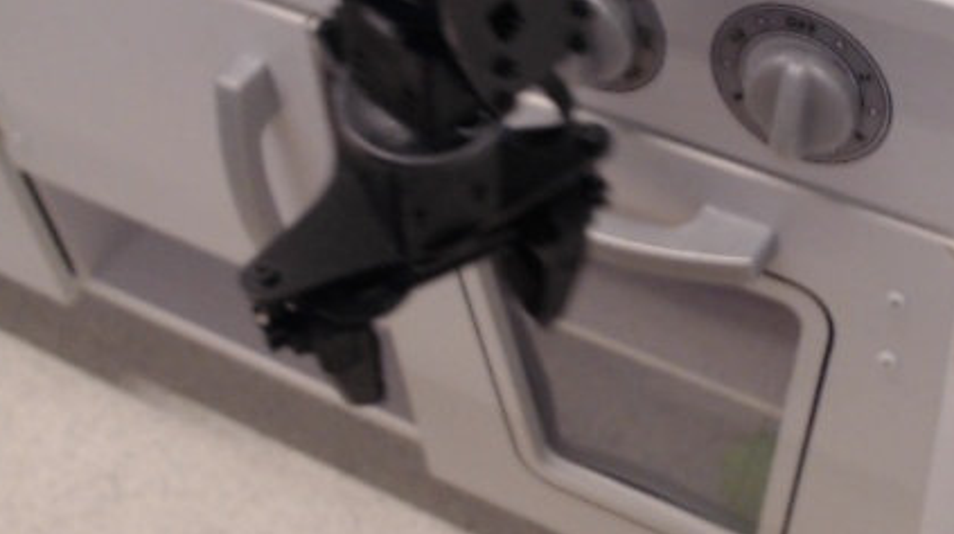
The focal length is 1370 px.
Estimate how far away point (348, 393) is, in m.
0.379
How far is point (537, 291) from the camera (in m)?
0.400
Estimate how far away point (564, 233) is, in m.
0.374
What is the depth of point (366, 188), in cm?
35.1
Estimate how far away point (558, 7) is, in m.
0.299
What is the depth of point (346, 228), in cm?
34.9
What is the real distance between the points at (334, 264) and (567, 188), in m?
0.068
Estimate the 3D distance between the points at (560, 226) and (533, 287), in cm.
3.5
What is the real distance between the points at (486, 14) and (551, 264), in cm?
11.9
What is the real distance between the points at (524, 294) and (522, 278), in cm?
0.7
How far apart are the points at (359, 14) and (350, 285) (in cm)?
9.5
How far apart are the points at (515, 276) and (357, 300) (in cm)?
6.7
